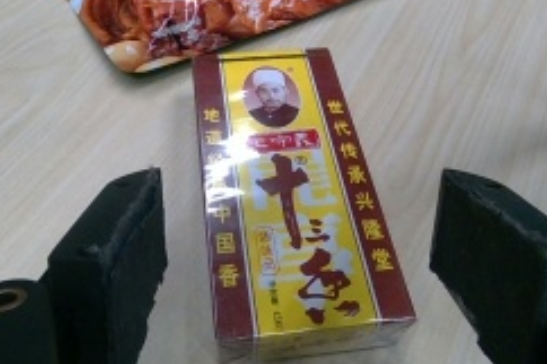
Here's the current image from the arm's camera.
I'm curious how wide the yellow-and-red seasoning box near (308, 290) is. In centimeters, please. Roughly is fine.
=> 6 cm
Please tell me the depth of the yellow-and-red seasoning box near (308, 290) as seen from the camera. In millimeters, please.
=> 144 mm
